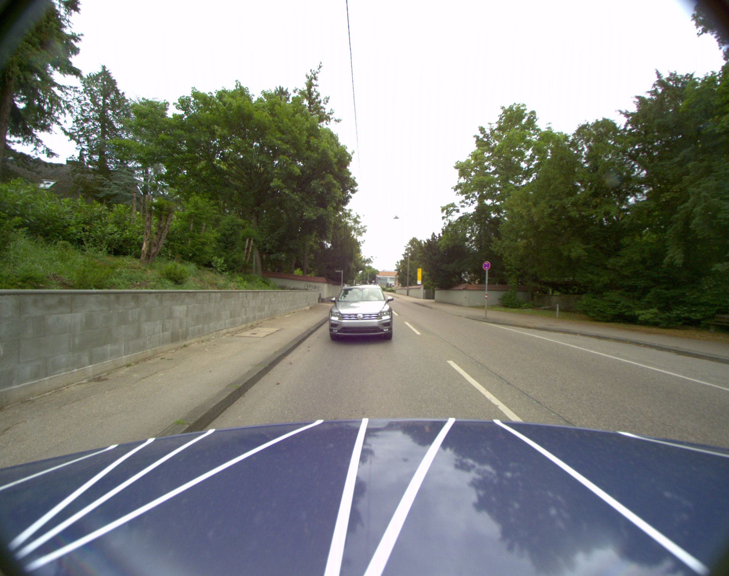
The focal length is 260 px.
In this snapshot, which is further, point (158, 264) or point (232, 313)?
point (158, 264)

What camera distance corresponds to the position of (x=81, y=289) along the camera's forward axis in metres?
4.66

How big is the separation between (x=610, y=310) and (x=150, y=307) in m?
16.9

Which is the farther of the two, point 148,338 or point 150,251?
point 150,251

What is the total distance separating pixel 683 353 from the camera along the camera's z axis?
22.8 feet

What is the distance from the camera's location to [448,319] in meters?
13.8

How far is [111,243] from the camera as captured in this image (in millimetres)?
7590

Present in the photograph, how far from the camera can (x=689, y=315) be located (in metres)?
10.2

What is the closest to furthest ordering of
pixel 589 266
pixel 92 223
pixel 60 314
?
pixel 60 314 → pixel 92 223 → pixel 589 266

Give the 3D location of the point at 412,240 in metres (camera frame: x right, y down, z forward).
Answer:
(11.07, -12.05, 60.77)

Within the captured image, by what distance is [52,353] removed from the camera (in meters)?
3.18

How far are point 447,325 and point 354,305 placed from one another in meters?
5.41

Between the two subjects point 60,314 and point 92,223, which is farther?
point 92,223

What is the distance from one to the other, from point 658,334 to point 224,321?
15217 mm

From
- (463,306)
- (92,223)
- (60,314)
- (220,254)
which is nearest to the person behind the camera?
(60,314)

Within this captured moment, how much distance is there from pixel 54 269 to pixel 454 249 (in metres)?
23.8

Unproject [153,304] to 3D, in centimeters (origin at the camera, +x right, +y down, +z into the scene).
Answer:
(-390, 24, 471)

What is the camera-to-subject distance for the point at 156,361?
4.80m

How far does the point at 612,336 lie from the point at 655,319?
335cm

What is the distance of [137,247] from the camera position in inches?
330

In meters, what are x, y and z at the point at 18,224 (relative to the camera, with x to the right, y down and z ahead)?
(-7.62, -1.46, 5.63)

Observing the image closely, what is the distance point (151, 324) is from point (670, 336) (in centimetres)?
1569

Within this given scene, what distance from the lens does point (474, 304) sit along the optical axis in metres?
22.2
